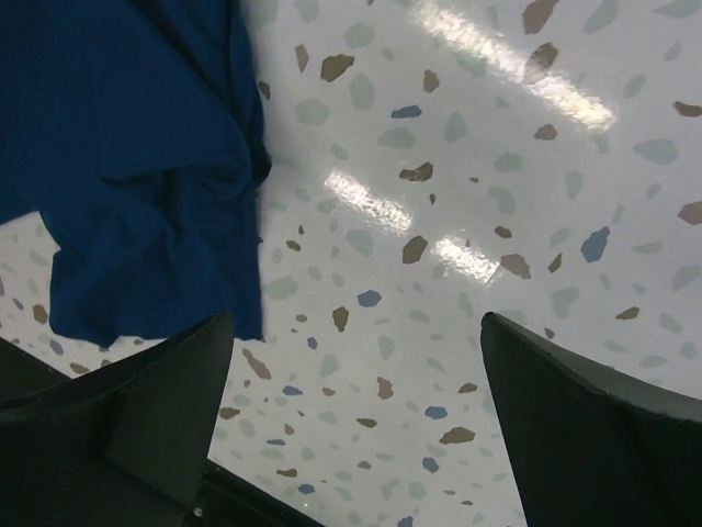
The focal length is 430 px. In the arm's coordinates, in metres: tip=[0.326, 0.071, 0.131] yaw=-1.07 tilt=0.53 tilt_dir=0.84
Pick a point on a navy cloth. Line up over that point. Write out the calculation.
Navy cloth: pixel (143, 65)
Spot straight below the gripper: (397, 226)
Error right in the picture ≈ -0.138 m
Error up in the picture ≈ 0.090 m
Picture right, in the arm's axes = (cos(yaw), sin(yaw)) = (cos(-1.07), sin(-1.07)) = (0.480, -0.877)
Picture up, in the arm's axes = (-sin(yaw), cos(yaw)) = (0.877, 0.480)
Move = error right · picture right + error up · picture up = -0.138 · (0.480, -0.877) + 0.090 · (0.877, 0.480) = (0.013, 0.164) m
Goal = tip + move = (0.326, 0.071) + (0.013, 0.164) = (0.339, 0.235) m
Distance to move = √(0.013² + 0.164²) = 0.165 m
Lined up to begin with (within 0.02 m)? 0.165 ≥ 0.02, so no
